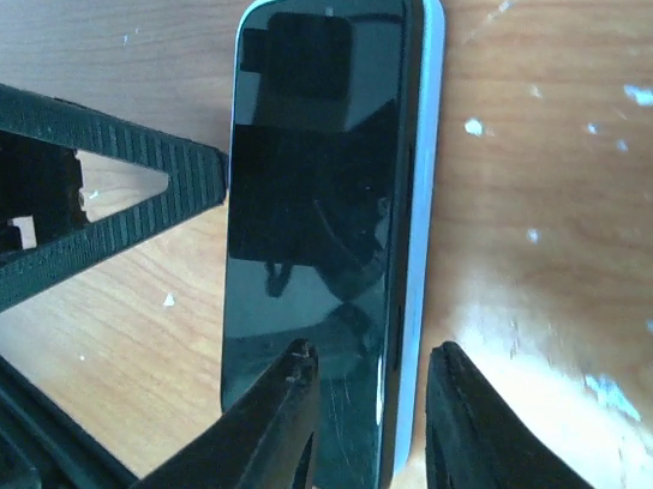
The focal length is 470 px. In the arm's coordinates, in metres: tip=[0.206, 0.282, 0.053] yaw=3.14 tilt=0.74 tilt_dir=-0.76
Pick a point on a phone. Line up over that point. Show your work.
Phone: pixel (341, 56)
Going straight down, the gripper lands at: (466, 313)
Offset right in the picture ≈ -0.028 m
Offset up in the picture ≈ 0.073 m
Picture right, in the arm's axes = (cos(yaw), sin(yaw)) = (cos(3.14), sin(3.14)) = (-1.000, 0.002)
Picture up, in the arm's axes = (-sin(yaw), cos(yaw)) = (-0.002, -1.000)
Move = offset right · picture right + offset up · picture up = -0.028 · (-1.000, 0.002) + 0.073 · (-0.002, -1.000) = (0.028, -0.073) m
New position = tip + move = (0.206, 0.282) + (0.028, -0.073) = (0.234, 0.209) m
Distance to move = √(0.028² + (-0.073)²) = 0.078 m
Already lined up (within 0.02 m)? 0.078 ≥ 0.02, so no
